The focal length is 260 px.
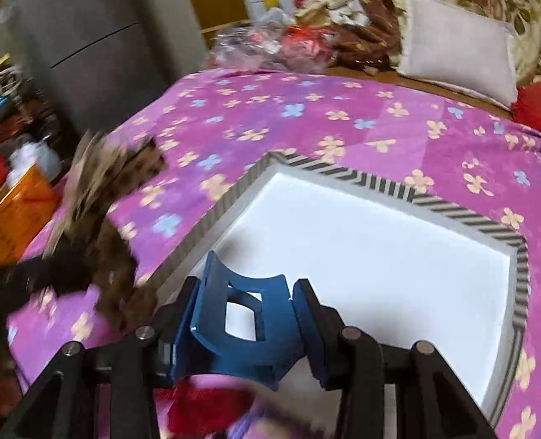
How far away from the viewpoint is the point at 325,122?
41.0 cm

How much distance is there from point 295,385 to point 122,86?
1383 millimetres

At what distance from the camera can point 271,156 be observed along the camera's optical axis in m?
0.314

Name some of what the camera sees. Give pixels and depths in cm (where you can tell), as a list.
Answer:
- white tray [381, 250]: 23.3 cm
- orange box [6, 217]

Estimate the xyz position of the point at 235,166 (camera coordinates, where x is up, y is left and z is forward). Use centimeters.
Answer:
(7.9, 5.2, 37.0)

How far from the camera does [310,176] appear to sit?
0.991 feet

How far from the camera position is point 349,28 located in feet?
1.978

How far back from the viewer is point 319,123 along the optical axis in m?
0.409

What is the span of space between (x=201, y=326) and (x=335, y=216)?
213 mm

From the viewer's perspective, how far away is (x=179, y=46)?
1.262m

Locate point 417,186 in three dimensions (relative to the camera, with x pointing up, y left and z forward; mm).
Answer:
(41, -186, 281)

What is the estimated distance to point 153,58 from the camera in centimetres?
108.3

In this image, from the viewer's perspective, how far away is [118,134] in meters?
0.569

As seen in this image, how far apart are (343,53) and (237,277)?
2.589ft

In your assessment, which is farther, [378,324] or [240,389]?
[378,324]

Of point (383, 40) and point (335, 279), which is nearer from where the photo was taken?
point (335, 279)

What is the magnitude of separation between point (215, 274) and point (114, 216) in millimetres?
319

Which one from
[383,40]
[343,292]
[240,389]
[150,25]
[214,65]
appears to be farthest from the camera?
[150,25]
